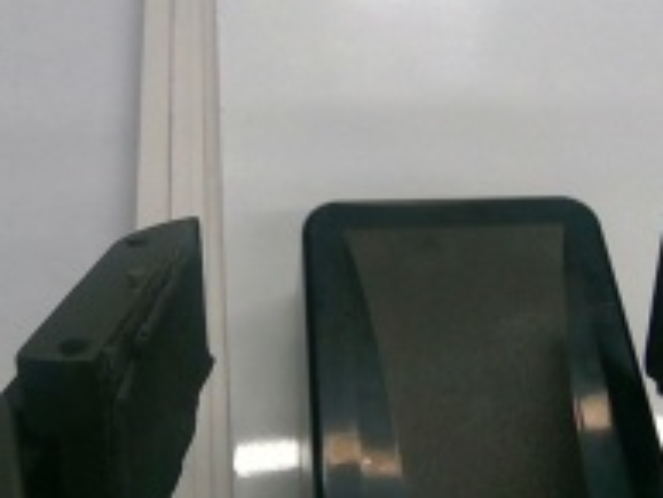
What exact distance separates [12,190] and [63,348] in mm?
106

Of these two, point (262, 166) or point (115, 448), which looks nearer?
point (115, 448)

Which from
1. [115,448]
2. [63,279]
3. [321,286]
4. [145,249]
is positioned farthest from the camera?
[63,279]

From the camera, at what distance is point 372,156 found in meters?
0.165

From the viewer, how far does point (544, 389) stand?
10.7cm

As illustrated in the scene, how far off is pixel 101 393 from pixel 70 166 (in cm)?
11.1

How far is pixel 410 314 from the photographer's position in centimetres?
11.2

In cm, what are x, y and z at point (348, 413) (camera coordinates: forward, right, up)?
(10.4, 0.2, -2.3)

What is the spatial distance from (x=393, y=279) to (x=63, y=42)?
120 millimetres

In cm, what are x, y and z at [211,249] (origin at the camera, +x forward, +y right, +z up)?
(14.8, -2.4, 0.0)

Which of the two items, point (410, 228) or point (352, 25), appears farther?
point (352, 25)

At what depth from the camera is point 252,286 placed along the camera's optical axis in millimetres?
146

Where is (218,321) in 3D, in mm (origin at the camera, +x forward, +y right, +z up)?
(140, -21, -14)

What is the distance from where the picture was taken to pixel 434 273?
0.116m

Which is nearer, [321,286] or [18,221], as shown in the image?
[321,286]

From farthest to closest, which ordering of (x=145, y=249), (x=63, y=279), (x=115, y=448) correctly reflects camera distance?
1. (x=63, y=279)
2. (x=145, y=249)
3. (x=115, y=448)

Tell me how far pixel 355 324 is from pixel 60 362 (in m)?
0.051

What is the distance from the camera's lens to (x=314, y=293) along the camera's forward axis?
0.114 m

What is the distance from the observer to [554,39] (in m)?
0.188

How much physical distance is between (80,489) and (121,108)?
12.3 cm

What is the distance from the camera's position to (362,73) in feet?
0.582

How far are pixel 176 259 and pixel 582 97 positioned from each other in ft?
0.405

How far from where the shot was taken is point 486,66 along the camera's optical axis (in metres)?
0.181
